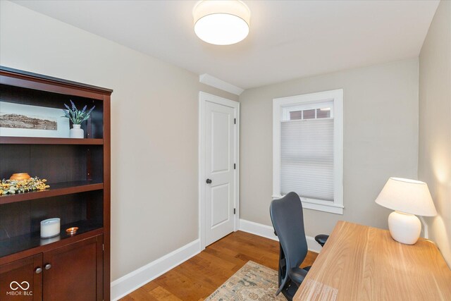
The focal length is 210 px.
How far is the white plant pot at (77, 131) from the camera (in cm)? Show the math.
Edge pixels: (76, 124), (76, 138)
Real span ≈ 10.6 cm
Span in the image = 138 - 124 = 14 px
Distance from the camera = focal length × real span / span in the image = 210 × 10.6 / 14 = 159.0 cm
